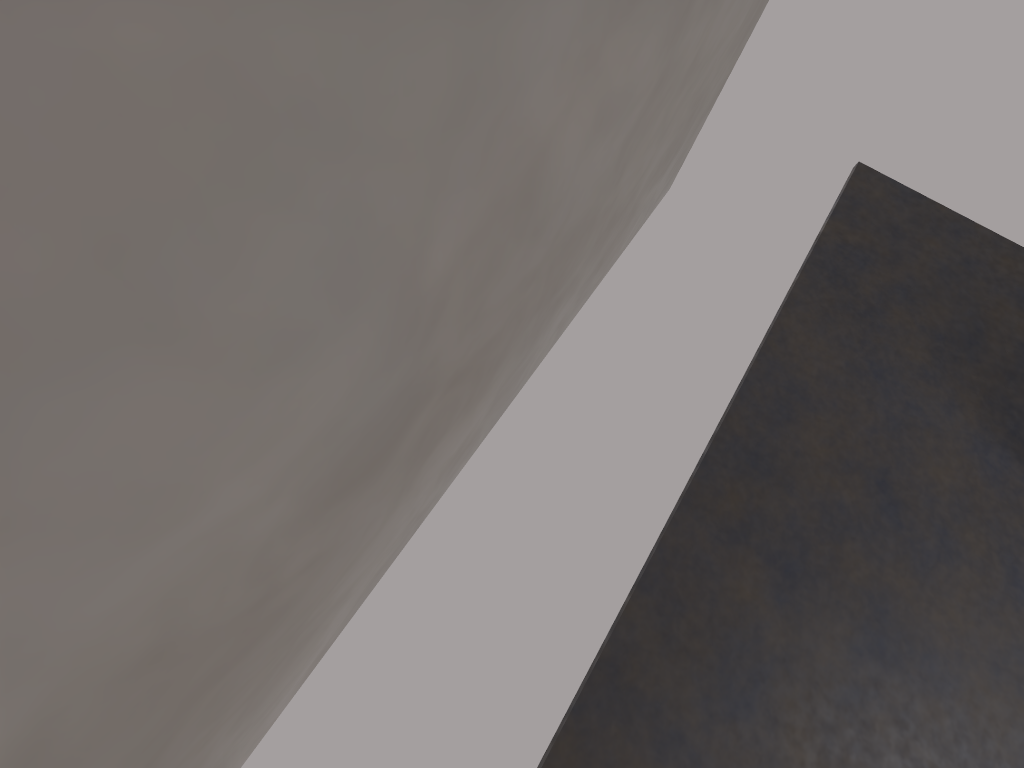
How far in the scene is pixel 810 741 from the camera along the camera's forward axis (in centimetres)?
193.8

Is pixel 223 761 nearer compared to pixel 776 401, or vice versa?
pixel 223 761

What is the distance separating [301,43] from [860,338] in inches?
126.65

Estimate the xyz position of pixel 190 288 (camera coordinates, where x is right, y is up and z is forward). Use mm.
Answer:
(-244, 73, 355)

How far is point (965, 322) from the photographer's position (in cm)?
281.2

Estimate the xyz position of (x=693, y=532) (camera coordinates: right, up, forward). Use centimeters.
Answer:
(85.9, -70.2, 221.3)

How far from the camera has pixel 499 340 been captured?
4.404 feet

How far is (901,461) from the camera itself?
2440 millimetres

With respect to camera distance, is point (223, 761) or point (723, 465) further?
point (723, 465)

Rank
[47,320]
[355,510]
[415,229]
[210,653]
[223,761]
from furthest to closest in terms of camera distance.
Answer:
[223,761], [355,510], [210,653], [415,229], [47,320]

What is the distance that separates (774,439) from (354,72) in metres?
2.59

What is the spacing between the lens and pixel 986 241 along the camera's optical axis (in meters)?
3.07

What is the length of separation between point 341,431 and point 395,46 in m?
0.54

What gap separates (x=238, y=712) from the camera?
1233mm

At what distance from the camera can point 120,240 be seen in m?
0.29

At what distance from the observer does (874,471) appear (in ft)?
7.89

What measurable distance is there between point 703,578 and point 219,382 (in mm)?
2237

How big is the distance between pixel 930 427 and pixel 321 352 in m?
3.18

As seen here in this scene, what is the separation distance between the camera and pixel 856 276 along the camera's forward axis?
2.87 meters

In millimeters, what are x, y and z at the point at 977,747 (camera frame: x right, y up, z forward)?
(1972, -1540, 1982)

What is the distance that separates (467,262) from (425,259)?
0.15 metres

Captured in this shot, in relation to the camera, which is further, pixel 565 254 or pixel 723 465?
pixel 723 465

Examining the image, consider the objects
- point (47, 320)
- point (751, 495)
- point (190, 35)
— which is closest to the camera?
point (190, 35)
